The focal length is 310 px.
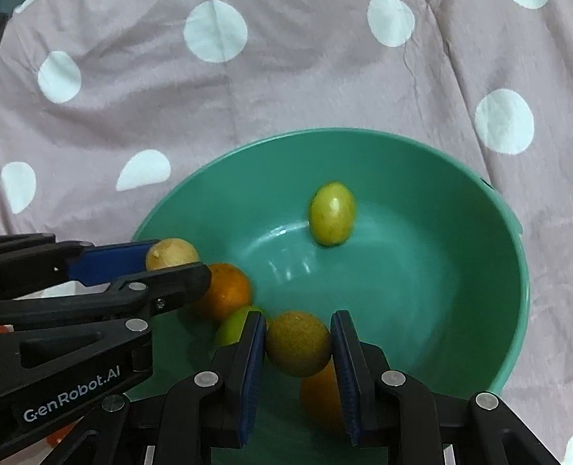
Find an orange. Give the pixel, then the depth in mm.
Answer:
(225, 293), 187 mm

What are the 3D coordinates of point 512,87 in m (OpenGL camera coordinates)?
(0.224, 0.148, -0.229)

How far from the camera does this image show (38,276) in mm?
109

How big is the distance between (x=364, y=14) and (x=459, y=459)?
1.232ft

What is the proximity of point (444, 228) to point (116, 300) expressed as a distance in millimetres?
182

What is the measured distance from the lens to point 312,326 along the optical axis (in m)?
0.110

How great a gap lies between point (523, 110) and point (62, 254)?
0.376 metres

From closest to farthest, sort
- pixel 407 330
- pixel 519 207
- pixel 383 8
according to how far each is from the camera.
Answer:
pixel 407 330 → pixel 519 207 → pixel 383 8

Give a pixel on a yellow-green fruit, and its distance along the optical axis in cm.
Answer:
(332,212), 21.1 cm

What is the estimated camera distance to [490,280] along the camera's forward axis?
0.438 ft

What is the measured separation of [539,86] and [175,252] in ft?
1.150

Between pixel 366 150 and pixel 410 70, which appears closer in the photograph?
pixel 366 150

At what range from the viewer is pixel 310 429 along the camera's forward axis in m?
0.141

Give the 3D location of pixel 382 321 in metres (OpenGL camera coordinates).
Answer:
(0.060, -0.057, -0.186)

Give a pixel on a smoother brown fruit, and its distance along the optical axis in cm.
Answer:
(298, 341), 10.7 cm

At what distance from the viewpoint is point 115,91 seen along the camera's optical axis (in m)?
0.289

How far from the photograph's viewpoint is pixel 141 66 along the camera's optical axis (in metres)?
0.279

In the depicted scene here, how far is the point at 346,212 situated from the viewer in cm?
21.2

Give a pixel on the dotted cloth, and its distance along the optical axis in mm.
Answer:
(300, 59), 302 mm

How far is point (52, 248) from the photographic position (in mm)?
116

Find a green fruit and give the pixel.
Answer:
[235, 324]

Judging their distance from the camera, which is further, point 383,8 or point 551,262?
point 383,8
